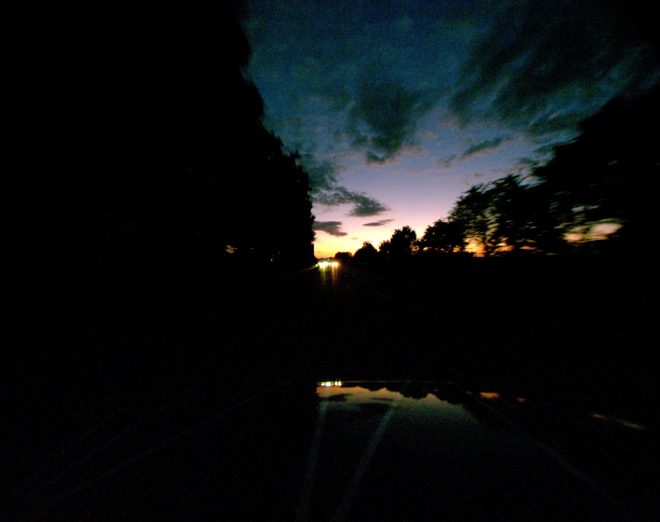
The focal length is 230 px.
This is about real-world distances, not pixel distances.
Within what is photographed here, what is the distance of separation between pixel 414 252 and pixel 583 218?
152ft

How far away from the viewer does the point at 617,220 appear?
18.9 metres

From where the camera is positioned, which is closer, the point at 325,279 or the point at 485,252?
the point at 325,279

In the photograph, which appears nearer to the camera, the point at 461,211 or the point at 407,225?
the point at 461,211

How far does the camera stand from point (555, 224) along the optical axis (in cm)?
2256

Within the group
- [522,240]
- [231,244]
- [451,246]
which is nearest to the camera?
[231,244]

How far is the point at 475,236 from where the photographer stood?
3266 centimetres

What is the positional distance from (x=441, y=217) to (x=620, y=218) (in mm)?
19489

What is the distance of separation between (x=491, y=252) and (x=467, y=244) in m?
6.71

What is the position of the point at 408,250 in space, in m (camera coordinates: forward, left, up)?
(61.99, -20.58, 3.36)

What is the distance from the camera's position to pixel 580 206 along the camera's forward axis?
17.6m

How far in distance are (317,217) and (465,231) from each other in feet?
73.2

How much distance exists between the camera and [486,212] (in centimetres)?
3133

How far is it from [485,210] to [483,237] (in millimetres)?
5653

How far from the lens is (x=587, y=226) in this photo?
2003 centimetres

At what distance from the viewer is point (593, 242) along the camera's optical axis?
1999 centimetres

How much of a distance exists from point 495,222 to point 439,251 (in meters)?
21.3

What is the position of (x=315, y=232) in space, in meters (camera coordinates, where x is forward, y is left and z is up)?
(32.46, 2.26, 4.33)

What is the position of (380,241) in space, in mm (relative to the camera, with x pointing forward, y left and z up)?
(77254, -16525, 7372)

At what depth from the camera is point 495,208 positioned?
92.7 ft

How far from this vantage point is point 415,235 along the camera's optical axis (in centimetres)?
6297

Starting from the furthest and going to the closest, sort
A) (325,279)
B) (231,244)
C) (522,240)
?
(522,240), (325,279), (231,244)

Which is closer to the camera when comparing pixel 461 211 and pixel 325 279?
pixel 325 279
